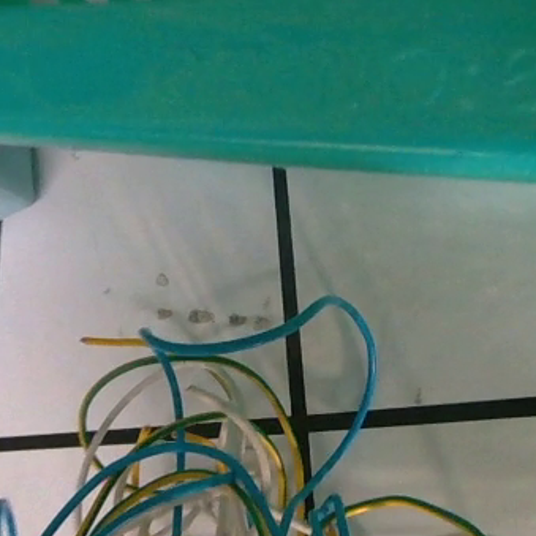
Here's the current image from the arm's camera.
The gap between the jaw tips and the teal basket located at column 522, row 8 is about 2.8 in.
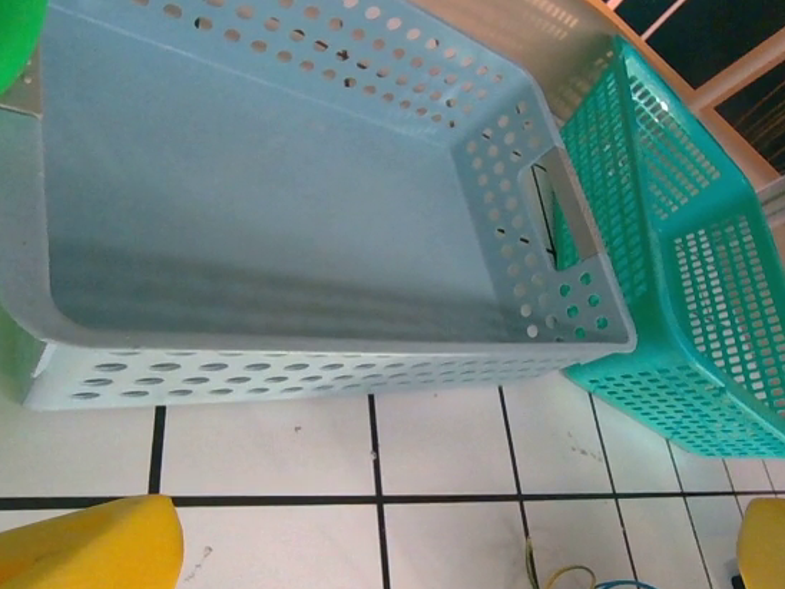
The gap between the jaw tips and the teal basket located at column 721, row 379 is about 11.2 in.
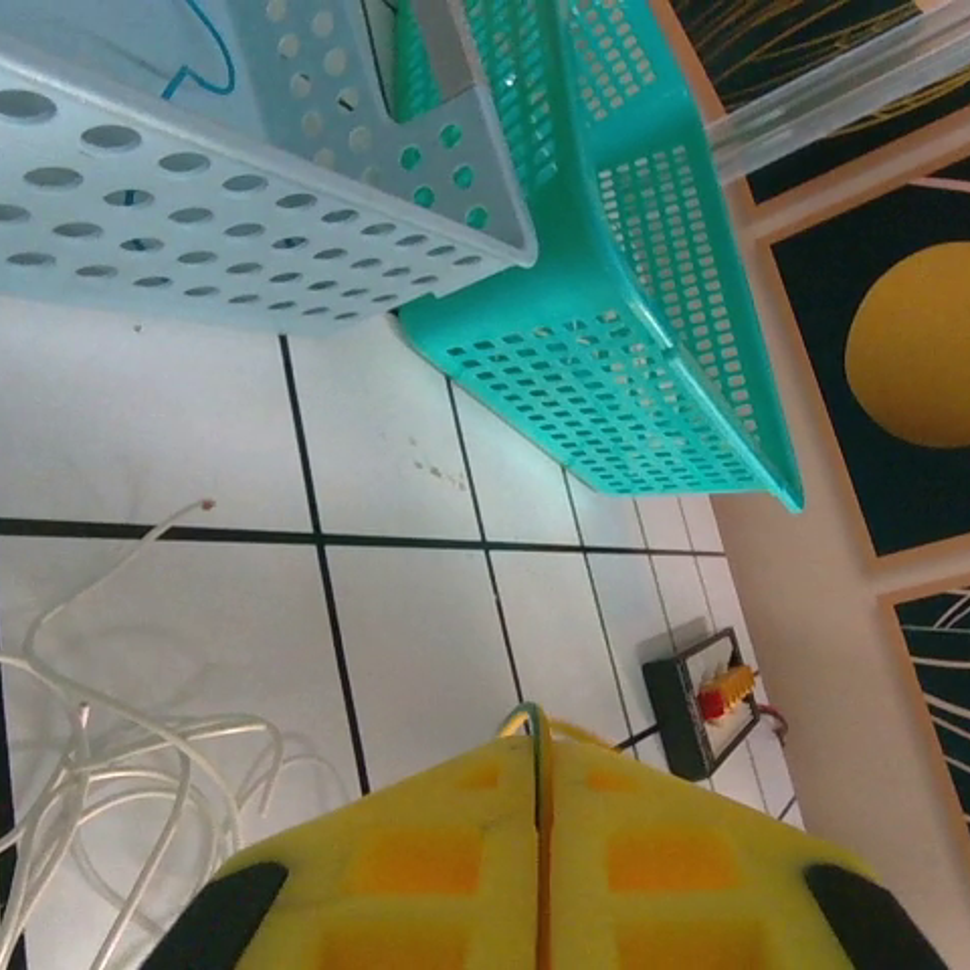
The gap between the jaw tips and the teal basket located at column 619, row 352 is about 9.1 in.
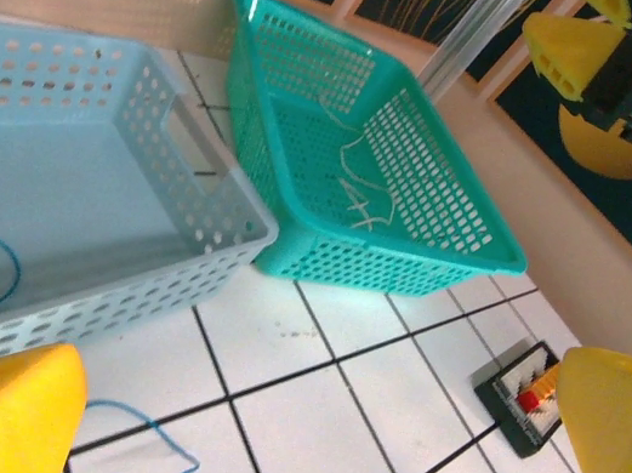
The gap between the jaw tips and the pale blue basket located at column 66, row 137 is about 14.1 in.
